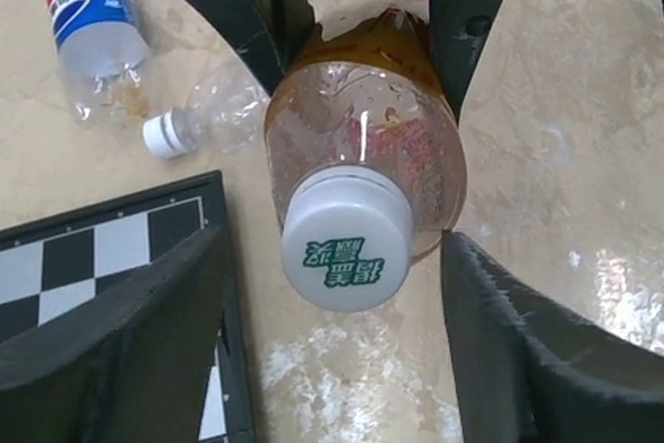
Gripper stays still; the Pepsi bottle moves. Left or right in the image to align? right
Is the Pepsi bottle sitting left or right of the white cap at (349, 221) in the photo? left
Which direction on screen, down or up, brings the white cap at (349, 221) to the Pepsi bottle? up
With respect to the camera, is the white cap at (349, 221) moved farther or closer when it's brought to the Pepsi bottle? farther
